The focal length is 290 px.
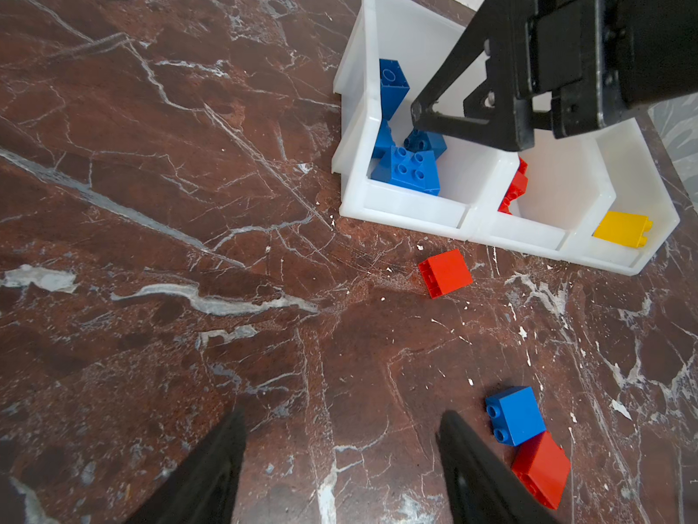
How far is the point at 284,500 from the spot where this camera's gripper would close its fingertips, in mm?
117

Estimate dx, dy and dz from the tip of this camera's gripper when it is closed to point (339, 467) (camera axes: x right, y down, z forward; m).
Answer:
(-0.003, 0.072, 0.095)

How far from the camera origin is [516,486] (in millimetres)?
65

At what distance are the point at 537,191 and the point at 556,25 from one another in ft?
0.77

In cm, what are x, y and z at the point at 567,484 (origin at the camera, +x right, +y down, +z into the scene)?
(18.2, 17.3, 25.1)

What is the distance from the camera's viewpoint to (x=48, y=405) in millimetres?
147

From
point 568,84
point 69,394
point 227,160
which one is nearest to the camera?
point 568,84

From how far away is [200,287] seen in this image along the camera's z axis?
0.19 m

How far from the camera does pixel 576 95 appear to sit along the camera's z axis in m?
0.13

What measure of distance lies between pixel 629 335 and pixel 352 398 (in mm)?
356

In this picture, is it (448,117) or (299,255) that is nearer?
(448,117)

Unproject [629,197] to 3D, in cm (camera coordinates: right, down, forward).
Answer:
(32.5, -7.1, 34.9)

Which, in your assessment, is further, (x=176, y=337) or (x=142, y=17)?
(x=142, y=17)

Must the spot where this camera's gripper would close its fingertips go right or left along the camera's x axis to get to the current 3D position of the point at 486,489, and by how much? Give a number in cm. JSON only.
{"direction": "right", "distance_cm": 3.3}

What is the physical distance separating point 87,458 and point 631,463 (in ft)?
1.42

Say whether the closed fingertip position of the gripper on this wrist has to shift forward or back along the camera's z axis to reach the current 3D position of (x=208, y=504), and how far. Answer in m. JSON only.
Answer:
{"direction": "back", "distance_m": 0.021}

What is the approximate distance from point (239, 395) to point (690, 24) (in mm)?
259

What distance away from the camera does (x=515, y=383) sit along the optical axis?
265mm

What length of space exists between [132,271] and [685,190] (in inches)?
34.48

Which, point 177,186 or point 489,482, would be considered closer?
point 489,482

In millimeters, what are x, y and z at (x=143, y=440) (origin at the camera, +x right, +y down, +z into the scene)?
(-111, 90, 157)

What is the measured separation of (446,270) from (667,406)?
31.5 cm

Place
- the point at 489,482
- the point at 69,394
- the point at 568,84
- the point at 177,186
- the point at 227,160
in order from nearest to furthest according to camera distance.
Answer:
1. the point at 489,482
2. the point at 568,84
3. the point at 69,394
4. the point at 177,186
5. the point at 227,160

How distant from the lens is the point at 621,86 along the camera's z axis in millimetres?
132

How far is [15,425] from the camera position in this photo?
0.14 m

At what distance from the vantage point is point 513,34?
5.23 inches

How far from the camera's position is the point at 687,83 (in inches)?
4.72
